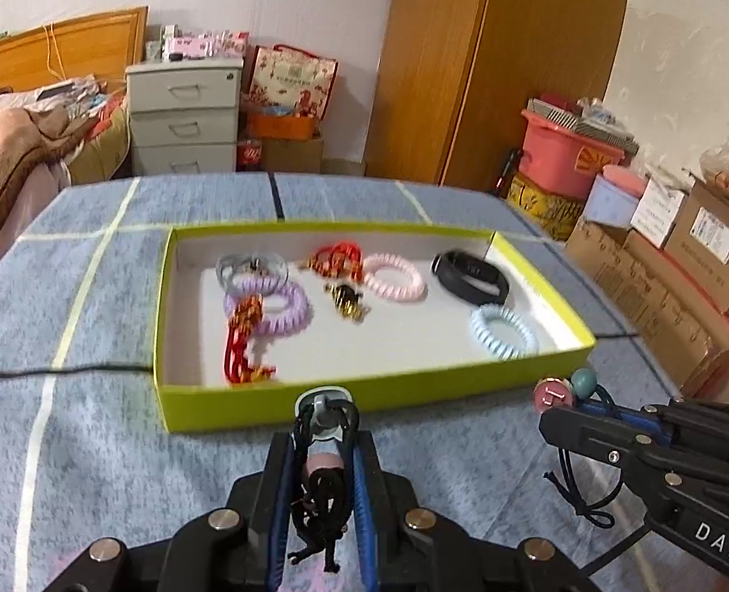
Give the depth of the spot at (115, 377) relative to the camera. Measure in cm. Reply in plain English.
The depth of the spot at (115, 377) is 17.6 centimeters.
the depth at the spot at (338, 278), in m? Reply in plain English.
In camera coordinates, the spot at (338, 278) has a depth of 0.288 meters.
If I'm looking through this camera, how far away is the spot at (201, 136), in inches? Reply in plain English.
Relative to the camera, the spot at (201, 136) sits at a depth of 47.3 inches.
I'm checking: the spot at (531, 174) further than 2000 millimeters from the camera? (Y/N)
N
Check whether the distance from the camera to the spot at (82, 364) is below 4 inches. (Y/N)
N
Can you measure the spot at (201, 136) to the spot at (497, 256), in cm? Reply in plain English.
Between the spot at (201, 136) and the spot at (497, 256), the distance is 120.9 centimeters.
